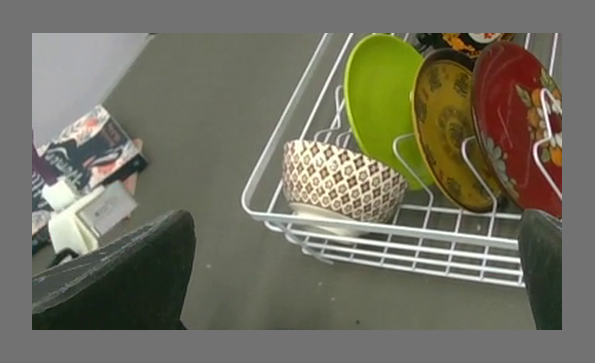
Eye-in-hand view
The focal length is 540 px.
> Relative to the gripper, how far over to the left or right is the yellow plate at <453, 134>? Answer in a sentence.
The left/right displacement of the yellow plate at <453, 134> relative to the tool tip is 80mm to the right.
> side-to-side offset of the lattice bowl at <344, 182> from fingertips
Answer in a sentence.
For the fingers to line up with the lattice bowl at <344, 182>, the hand should shift 16mm to the left.
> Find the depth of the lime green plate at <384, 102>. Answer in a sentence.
Along the camera's viewing axis, the lime green plate at <384, 102> is 496mm out.
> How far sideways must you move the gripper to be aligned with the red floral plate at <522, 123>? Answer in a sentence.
Seen from the wrist camera, the red floral plate at <522, 123> is offset from the fingertips by 133mm to the right.
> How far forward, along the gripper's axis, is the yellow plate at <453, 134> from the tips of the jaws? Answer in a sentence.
To be level with the yellow plate at <453, 134>, the gripper must still advance 245mm.
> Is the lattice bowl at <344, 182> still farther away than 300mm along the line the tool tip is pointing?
No.
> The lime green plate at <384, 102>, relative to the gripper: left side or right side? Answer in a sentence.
Aligning the TCP with the lime green plate at <384, 102> requires a shift to the right.
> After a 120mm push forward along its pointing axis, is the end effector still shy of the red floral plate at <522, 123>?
Yes.
